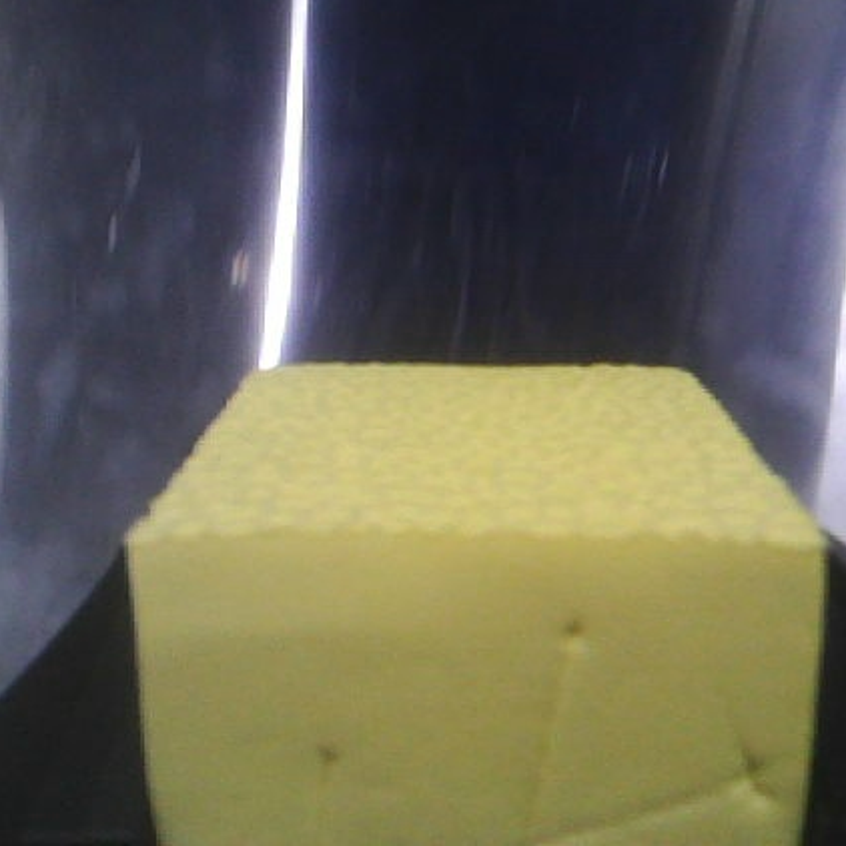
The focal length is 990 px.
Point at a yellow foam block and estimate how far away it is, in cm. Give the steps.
Position in the image: (452, 606)
Edges: (137, 605), (820, 605)
Size in the image = 820 - 137 = 683 px
True size ≈ 5.1 cm
Depth = focal length * true size / size in the image = 990 * 5.1 / 683 = 7.4 cm
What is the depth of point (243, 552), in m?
0.072
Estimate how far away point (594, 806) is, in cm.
7.6
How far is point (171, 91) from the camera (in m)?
0.282
